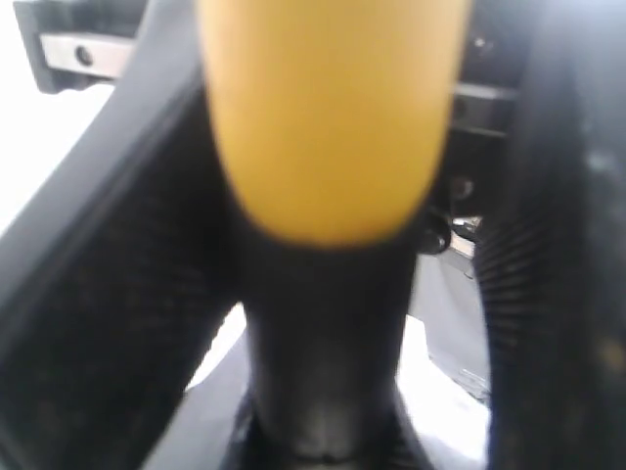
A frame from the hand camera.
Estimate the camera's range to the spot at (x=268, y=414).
It's 2.8 in away.
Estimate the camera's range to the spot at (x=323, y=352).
It's 2.5 in away.
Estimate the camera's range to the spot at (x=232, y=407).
It's 2.9 in away.
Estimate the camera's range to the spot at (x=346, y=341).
It's 2.5 in away.
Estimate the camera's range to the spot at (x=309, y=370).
It's 2.6 in away.
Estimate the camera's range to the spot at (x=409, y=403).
It's 2.9 in away.
